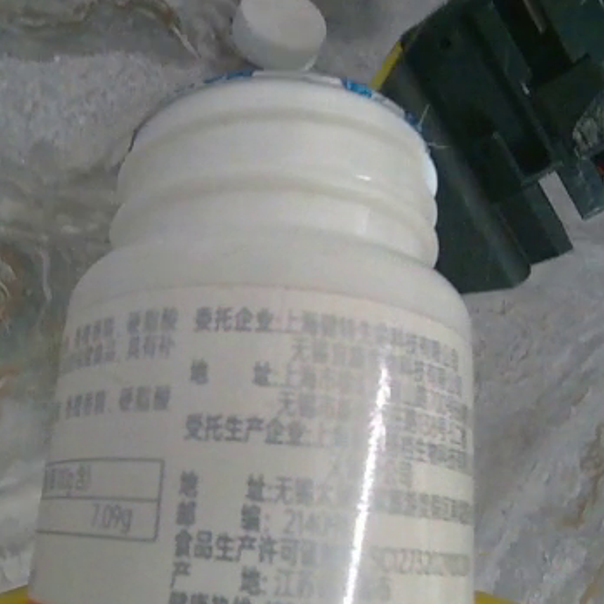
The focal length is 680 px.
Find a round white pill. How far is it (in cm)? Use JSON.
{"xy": [280, 26], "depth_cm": 30.6}
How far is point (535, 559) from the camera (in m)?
0.237
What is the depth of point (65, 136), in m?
0.261
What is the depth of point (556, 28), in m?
0.138
